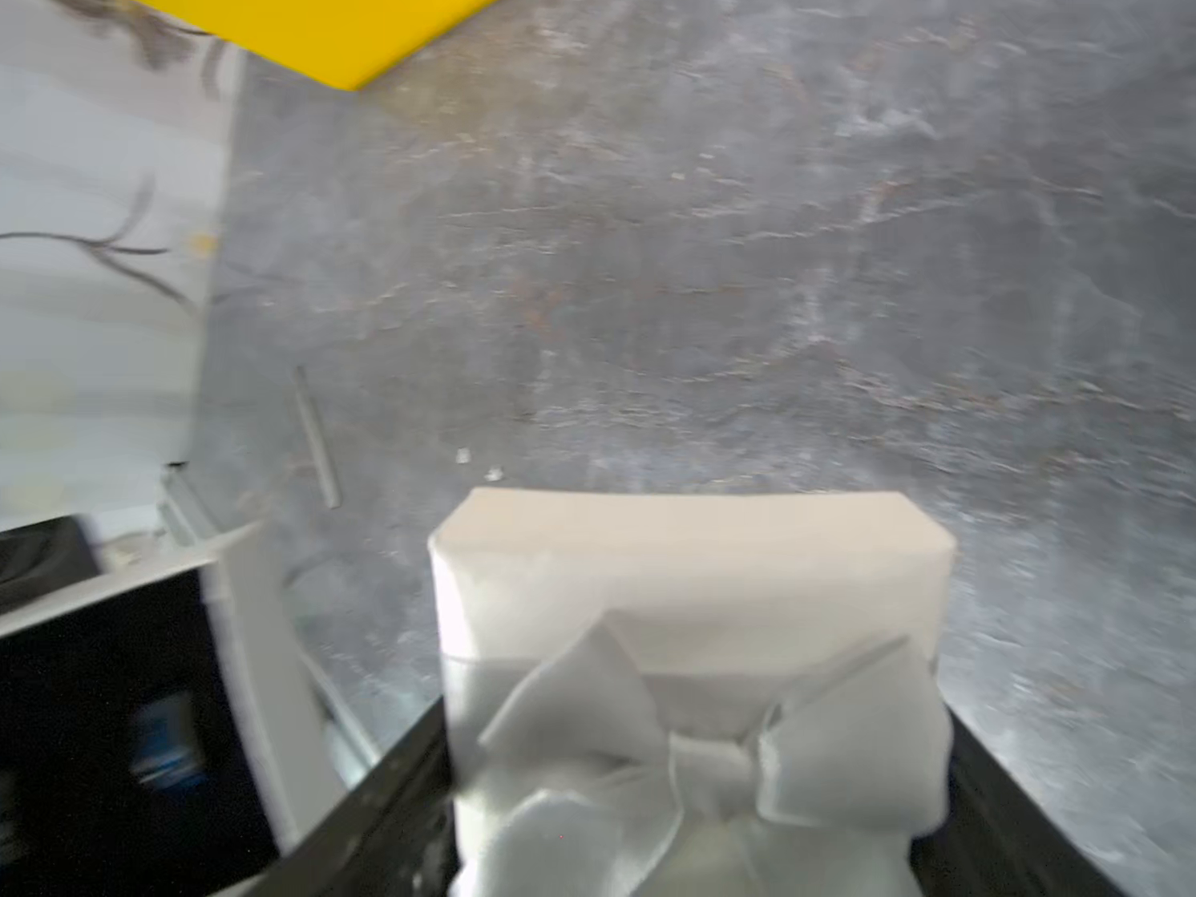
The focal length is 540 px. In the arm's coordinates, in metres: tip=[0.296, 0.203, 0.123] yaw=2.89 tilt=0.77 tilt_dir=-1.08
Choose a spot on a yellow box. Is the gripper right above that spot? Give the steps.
Yellow box: pixel (338, 3)
Going straight down, the gripper lands at: (678, 712)
Offset right in the image ~ -0.267 m
Offset up in the image ~ 0.273 m
Image right, in the arm's axes = (cos(yaw), sin(yaw)) = (cos(2.89), sin(2.89)) = (-0.969, 0.249)
Image up, in the arm's axes = (-sin(yaw), cos(yaw)) = (-0.249, -0.969)
Move = offset right * image right + offset up * image up = -0.267 * (-0.969, 0.249) + 0.273 * (-0.249, -0.969) = (0.191, -0.331) m
Target = tip + move = (0.296, 0.203) + (0.191, -0.331) = (0.487, -0.128) m
Distance to move = sqrt(0.191**2 + (-0.331)**2) = 0.382 m
Lined up (within 0.02 m)? 0.382 >= 0.02, so no
